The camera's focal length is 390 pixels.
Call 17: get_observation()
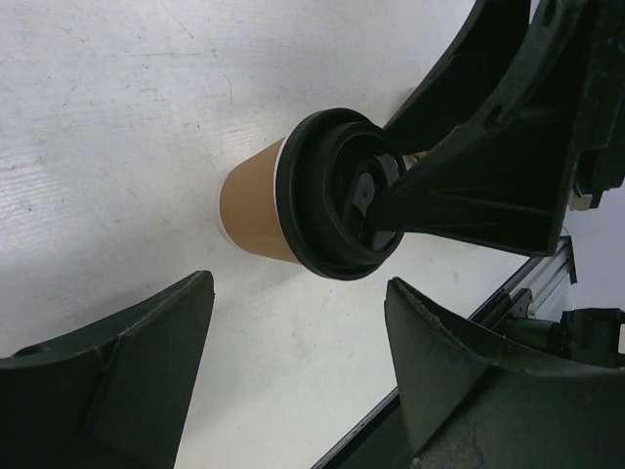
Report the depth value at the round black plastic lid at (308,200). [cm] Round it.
17cm

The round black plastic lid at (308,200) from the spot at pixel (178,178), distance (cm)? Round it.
11cm

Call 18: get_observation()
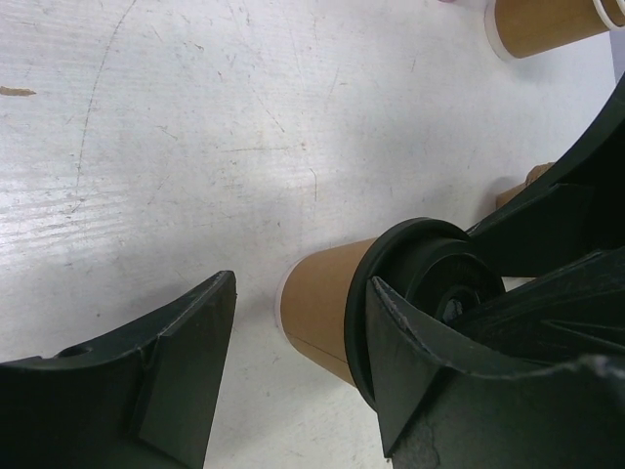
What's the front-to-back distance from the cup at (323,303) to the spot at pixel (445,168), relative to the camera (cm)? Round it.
16cm

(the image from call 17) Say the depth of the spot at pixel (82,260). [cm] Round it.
20cm

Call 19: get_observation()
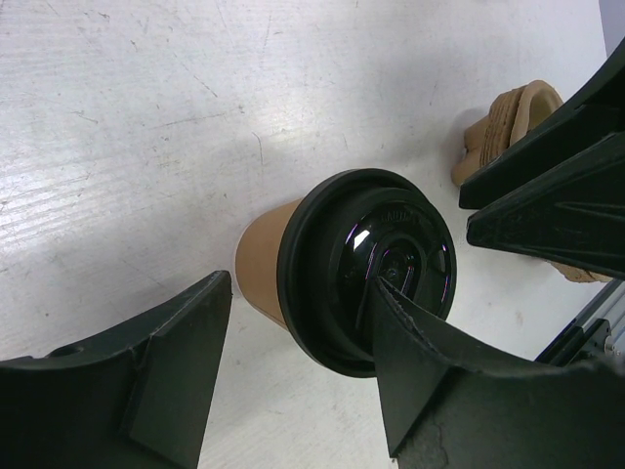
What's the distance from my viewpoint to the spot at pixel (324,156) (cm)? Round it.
26cm

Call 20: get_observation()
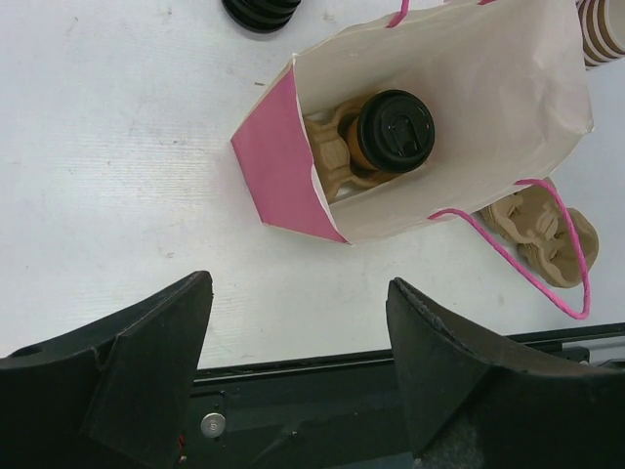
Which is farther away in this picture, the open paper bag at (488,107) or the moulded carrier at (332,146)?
The moulded carrier

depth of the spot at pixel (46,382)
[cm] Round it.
6cm

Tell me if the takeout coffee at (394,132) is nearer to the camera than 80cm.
Yes

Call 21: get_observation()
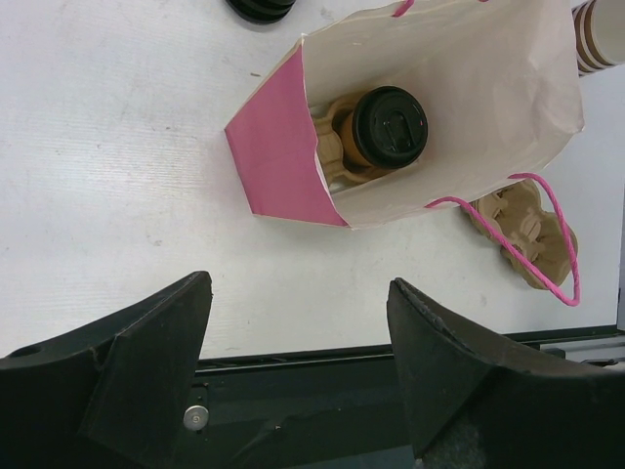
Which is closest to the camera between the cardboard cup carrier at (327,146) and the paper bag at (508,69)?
The paper bag

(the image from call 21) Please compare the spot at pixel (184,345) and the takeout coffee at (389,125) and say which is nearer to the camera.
The spot at pixel (184,345)

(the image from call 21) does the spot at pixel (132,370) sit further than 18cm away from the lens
No

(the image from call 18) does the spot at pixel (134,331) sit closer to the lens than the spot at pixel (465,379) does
No

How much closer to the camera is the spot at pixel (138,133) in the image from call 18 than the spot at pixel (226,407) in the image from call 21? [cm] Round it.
28cm

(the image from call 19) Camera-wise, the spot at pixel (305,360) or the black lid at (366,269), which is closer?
The black lid at (366,269)

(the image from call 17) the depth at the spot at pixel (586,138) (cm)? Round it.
12cm

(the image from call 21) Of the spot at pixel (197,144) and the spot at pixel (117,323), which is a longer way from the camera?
The spot at pixel (197,144)

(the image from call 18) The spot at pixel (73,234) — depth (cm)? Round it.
17cm

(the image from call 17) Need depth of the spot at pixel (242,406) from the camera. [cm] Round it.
26cm

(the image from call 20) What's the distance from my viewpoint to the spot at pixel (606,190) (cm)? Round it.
66cm

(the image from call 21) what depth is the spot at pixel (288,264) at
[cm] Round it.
49cm

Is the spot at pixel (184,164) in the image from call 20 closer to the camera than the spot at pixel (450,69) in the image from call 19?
No

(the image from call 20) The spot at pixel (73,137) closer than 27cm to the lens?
No

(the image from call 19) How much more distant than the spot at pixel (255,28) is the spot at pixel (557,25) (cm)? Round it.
21cm

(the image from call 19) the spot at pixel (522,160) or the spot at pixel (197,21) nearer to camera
The spot at pixel (522,160)

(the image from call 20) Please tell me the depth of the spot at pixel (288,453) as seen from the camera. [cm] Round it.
50cm

